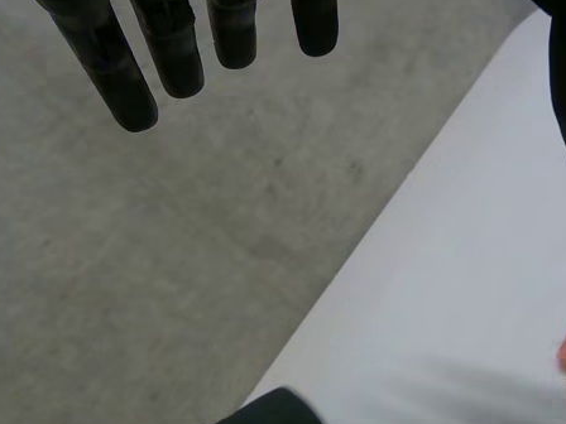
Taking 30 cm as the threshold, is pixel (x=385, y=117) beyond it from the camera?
Yes

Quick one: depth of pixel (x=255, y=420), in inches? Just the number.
13.0

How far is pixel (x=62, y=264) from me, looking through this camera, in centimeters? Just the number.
61.6

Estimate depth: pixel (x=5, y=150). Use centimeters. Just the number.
61.5

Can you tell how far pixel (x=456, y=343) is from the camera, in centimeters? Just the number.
36.3

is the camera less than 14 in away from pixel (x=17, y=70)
No

